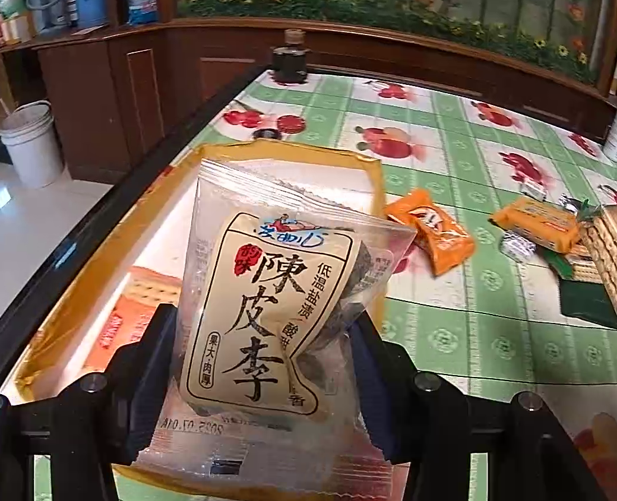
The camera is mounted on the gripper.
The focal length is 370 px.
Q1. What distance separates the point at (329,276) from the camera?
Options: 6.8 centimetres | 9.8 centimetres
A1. 9.8 centimetres

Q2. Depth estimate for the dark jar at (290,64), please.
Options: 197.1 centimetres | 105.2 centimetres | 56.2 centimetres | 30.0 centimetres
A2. 56.2 centimetres

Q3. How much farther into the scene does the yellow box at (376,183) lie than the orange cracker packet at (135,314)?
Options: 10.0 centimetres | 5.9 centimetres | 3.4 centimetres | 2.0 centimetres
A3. 10.0 centimetres

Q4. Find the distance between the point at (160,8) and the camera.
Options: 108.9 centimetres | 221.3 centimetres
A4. 108.9 centimetres

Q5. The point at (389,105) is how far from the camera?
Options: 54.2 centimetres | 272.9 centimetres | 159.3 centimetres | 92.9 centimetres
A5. 54.2 centimetres

